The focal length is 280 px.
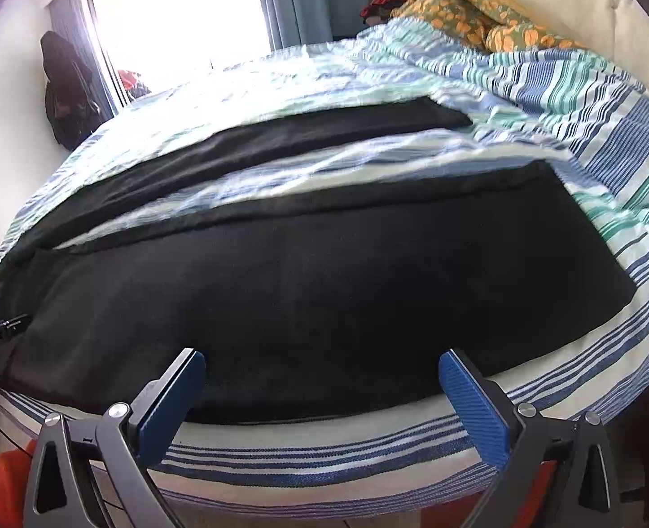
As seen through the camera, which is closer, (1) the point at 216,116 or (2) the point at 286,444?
(2) the point at 286,444

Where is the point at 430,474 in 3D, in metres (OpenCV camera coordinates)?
(0.042, 0.081, 0.078)

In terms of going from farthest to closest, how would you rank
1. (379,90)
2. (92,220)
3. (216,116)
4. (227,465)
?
(216,116)
(379,90)
(92,220)
(227,465)

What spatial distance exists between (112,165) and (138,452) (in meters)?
0.596

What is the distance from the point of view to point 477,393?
70 millimetres

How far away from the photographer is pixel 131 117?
0.903 meters

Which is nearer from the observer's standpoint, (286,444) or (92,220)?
(286,444)

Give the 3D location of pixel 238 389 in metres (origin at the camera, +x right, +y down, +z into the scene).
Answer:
(-0.037, 0.054, 0.107)

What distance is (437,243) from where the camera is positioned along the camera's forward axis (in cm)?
13.9

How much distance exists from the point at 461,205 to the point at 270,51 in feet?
7.853

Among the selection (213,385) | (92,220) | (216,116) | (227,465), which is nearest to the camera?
(227,465)

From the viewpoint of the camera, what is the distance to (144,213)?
9.18 inches

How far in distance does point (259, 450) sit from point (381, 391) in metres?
0.056

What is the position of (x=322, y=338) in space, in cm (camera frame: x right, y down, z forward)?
(-0.1, 3.2, 11.7)

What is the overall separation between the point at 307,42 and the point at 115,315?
229.8 cm

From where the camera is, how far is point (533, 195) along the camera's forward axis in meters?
0.145

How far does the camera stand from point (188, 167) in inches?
11.31

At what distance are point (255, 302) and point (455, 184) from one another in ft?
0.486

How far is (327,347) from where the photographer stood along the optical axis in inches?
4.49

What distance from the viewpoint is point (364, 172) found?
19.4cm

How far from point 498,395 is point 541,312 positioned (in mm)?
63

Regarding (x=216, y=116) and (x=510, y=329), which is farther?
(x=216, y=116)

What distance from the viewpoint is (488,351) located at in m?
0.101
